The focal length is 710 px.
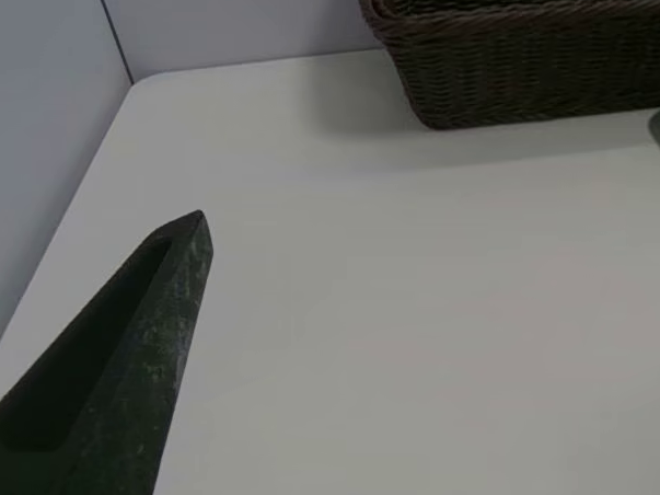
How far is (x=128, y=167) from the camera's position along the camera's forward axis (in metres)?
0.56

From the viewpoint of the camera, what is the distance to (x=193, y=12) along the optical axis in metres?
0.64

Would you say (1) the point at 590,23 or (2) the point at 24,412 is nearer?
(2) the point at 24,412

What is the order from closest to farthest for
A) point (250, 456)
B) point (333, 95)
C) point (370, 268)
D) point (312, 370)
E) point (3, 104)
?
point (250, 456) → point (312, 370) → point (370, 268) → point (3, 104) → point (333, 95)

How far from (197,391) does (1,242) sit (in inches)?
7.14

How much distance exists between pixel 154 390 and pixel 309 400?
0.26m

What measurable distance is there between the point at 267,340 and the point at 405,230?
0.373ft

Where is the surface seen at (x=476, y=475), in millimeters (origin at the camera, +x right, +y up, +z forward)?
(64, -99, 300)

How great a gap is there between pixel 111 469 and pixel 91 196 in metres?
0.47

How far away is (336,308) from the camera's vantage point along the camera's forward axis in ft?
1.30

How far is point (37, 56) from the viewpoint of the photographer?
1.727ft

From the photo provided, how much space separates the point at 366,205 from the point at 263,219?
0.07 metres

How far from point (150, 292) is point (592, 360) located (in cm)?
28.5

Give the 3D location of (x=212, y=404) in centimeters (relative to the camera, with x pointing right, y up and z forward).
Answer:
(-5.7, -7.8, 35.8)

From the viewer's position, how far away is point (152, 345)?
0.319ft

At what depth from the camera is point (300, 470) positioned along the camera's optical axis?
0.32 m

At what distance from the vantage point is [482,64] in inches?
18.40

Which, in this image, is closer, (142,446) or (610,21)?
(142,446)

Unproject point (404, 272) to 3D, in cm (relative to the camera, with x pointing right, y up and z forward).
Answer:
(4.4, -1.5, 41.0)

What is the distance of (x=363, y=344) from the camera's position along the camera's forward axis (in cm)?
37.1

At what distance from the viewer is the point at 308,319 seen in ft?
1.29

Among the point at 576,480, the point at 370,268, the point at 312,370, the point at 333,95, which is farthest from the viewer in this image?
the point at 333,95

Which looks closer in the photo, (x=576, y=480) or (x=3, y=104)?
(x=576, y=480)
